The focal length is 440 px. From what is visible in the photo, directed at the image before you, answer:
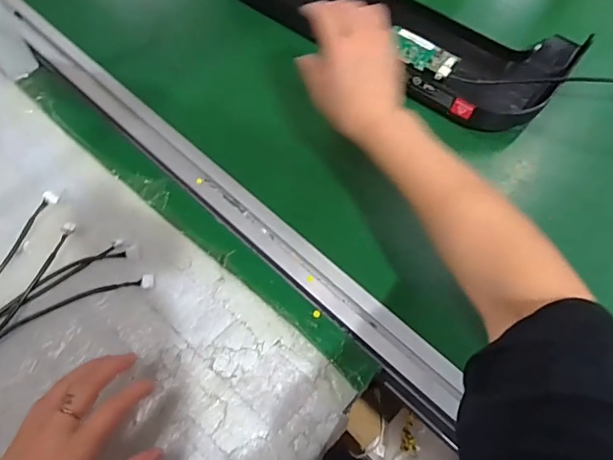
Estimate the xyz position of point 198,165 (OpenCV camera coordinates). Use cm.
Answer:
(-12.7, -7.5, 51.2)

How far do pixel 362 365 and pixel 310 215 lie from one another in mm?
245

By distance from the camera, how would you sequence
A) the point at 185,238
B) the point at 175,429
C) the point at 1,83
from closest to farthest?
the point at 175,429 → the point at 185,238 → the point at 1,83

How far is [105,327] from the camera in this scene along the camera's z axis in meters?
0.403

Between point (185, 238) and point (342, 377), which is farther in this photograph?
point (185, 238)

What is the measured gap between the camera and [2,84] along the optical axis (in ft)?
1.737

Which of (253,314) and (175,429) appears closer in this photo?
(175,429)

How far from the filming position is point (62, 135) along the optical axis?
19.88 inches

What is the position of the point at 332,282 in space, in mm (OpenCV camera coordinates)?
(25, 54, 459)

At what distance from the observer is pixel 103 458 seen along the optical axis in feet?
1.200

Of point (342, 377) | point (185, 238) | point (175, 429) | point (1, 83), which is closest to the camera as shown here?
point (175, 429)

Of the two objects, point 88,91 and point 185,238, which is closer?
point 185,238

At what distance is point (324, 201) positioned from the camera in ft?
1.980

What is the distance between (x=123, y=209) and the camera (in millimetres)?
461

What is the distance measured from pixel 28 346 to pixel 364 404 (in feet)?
1.985

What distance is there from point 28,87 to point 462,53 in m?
0.570

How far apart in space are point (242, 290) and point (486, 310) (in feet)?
0.709

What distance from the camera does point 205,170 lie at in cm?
51.2

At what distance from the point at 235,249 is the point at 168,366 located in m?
0.132

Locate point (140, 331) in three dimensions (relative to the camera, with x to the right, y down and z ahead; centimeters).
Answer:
(-15.8, 9.6, 40.6)

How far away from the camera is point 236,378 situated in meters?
0.398

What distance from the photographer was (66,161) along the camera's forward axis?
0.480 metres

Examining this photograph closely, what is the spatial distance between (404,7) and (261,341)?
51.9 centimetres
